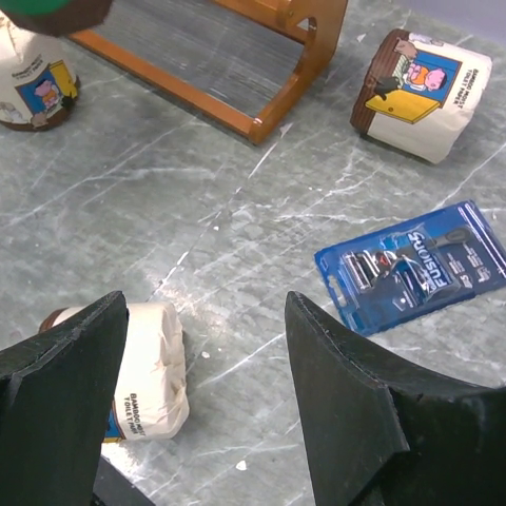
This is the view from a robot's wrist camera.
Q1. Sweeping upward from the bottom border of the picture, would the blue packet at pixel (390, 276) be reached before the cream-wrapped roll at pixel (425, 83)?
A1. yes

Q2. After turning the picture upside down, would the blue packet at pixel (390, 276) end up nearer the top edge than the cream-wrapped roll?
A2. yes

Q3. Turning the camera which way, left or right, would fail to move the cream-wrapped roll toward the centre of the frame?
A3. left

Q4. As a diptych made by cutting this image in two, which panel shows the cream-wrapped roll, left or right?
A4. right

